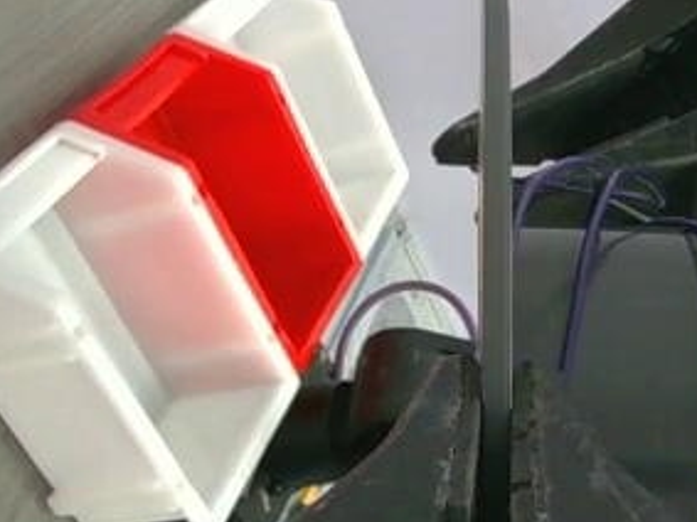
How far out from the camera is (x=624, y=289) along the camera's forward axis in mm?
176

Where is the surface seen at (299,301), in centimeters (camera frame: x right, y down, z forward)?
(-2.8, 2.5, 68.0)

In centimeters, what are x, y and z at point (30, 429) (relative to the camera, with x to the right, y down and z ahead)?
(-14.4, 7.8, 52.0)

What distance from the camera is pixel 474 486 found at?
0.10 metres

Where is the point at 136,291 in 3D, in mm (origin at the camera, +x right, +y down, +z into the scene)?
(-110, 16, 594)

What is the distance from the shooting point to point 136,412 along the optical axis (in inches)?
19.17

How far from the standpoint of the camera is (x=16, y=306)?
469 mm

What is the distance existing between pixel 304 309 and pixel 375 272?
0.23 m

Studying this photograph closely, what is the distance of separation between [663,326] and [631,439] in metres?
0.02

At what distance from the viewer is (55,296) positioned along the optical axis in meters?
0.47

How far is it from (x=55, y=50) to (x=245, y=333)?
0.19 meters

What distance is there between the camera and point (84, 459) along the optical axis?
0.51 metres

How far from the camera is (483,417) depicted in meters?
0.11

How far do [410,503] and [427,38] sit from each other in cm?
78.6

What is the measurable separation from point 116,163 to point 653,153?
0.32 meters

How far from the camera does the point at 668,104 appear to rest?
35.0cm

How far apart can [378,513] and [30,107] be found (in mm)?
533

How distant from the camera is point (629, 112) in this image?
34.6 centimetres
